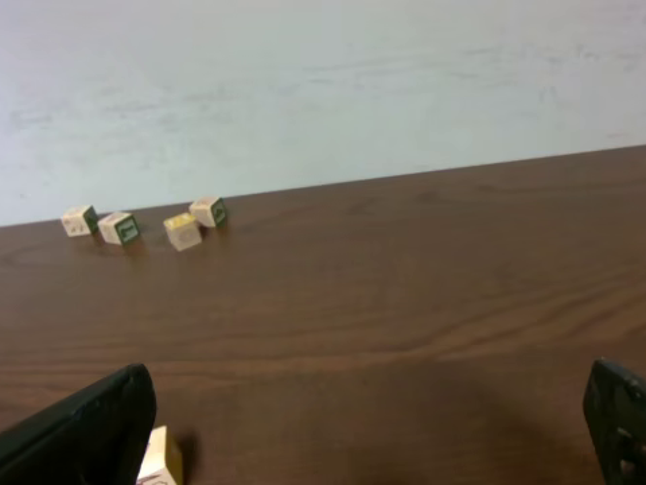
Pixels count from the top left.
20 inches — is the point at column 600, row 321 closer than that to the camera? Yes or no? Answer: yes
10 inches — is the point at column 129, row 96 closer than that to the camera? Yes or no? Answer: no
40 inches — is the point at column 74, row 80 closer than that to the camera? Yes or no? Answer: yes
20 inches — is the point at column 487, row 415 closer than that to the camera? Yes or no? Answer: yes
